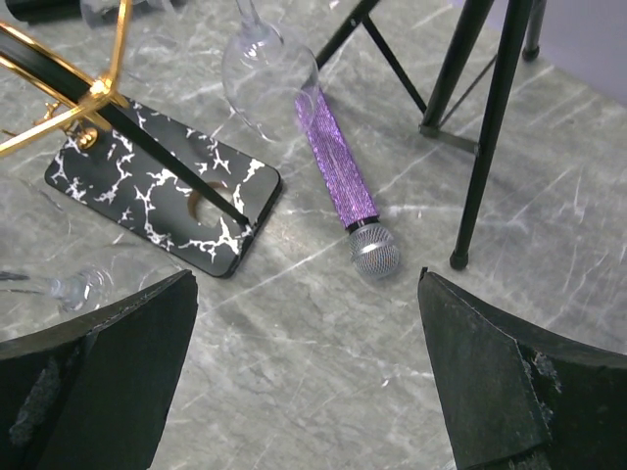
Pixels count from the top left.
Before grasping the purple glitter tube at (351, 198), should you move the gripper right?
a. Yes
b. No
a
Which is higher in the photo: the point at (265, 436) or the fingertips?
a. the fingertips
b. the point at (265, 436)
a
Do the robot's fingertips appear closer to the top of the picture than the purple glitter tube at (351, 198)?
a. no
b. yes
a
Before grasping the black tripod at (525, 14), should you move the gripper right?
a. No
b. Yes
b
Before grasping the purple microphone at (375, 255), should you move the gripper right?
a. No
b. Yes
b
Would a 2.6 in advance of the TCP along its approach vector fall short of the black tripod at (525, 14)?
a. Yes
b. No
a
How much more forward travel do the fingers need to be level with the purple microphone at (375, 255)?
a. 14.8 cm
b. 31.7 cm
a
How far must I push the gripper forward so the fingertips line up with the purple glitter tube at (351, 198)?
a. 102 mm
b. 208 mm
b
